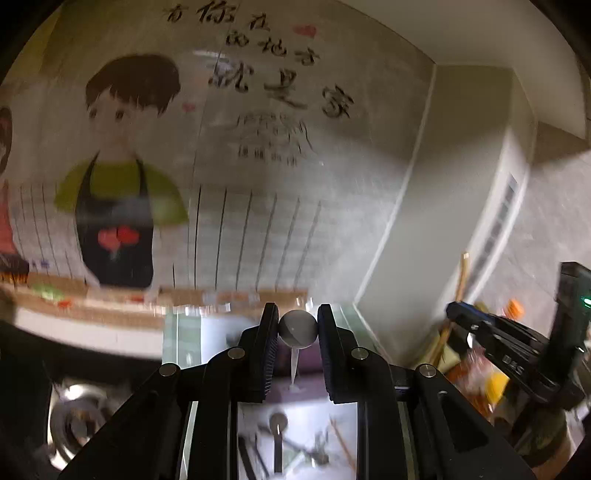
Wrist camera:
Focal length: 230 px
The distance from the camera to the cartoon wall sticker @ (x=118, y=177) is 253 millimeters.
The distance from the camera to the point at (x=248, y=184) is 335 millimeters.
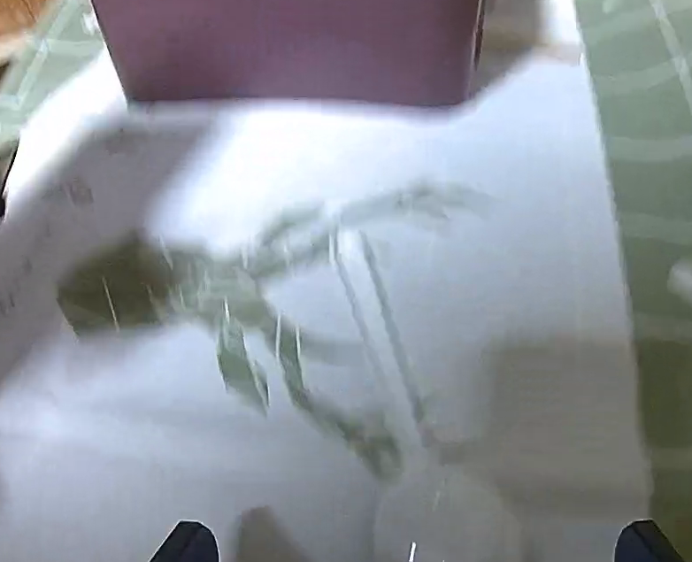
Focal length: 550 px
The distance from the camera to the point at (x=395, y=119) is 238 millimeters.
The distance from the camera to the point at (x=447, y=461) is 139 millimeters.
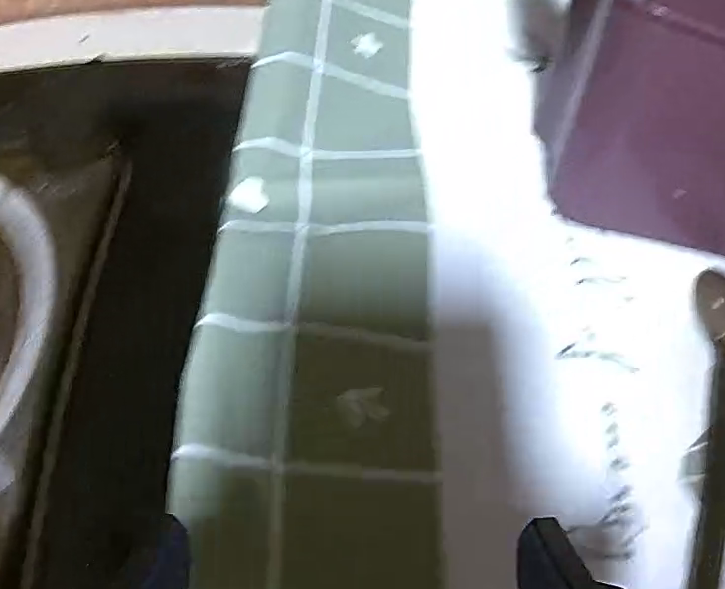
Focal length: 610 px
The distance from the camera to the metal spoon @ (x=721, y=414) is 203 millimeters.
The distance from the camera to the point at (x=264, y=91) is 263 millimeters.
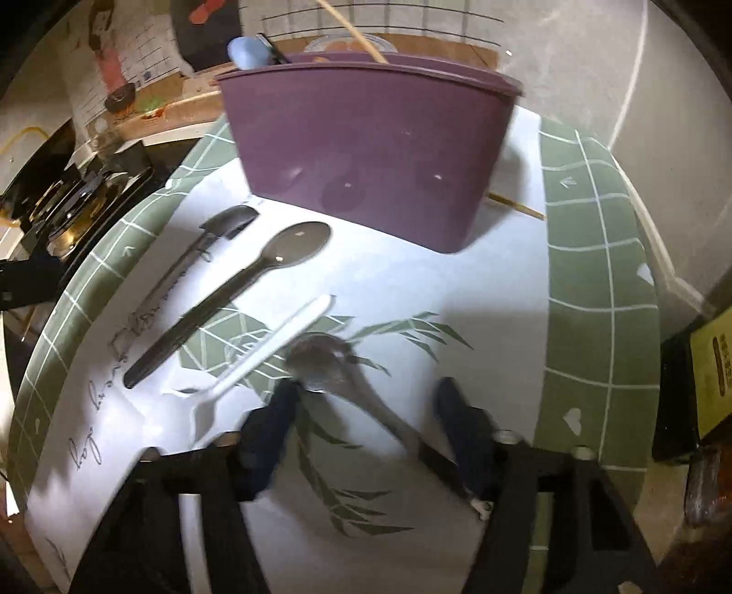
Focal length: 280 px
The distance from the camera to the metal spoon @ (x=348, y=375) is 128 millimeters.
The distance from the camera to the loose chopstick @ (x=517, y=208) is 187 millimeters.
